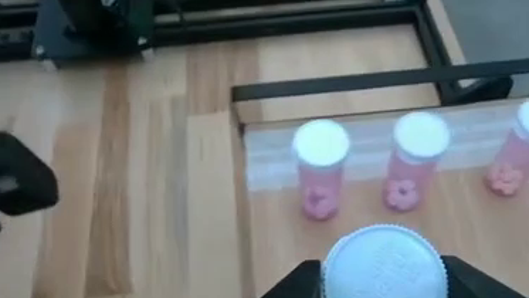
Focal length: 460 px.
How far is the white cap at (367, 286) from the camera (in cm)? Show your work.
True span ≈ 2.5 cm
Opposite edges: (324, 286), (447, 286)
Span in the image = 447 − 324 = 123 px
Distance = focal length × true span / span in the image = 460 × 2.5 / 123 = 9.3 cm
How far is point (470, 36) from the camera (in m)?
1.739
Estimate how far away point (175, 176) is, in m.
0.445
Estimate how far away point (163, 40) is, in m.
0.518
